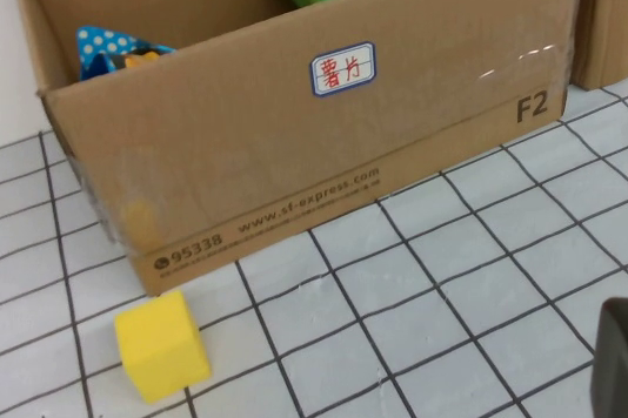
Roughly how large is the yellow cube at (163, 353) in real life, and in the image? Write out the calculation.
True size ≈ 4.8 cm
Opposite edges: (142, 305), (179, 389)
Size in the image = √((179 − 142)² + (389 − 305)²) = 92 px
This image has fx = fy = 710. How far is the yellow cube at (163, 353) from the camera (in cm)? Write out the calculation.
Depth = focal length × true size ÷ size in the image = 710 × 4.8 ÷ 92 = 37.0 cm
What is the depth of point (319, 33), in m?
0.360
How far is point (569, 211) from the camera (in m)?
0.443
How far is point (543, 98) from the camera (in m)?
0.482
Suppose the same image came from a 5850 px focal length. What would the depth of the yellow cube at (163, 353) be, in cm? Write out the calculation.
Depth = focal length × true size ÷ size in the image = 5850 × 4.8 ÷ 92 = 305.2 cm
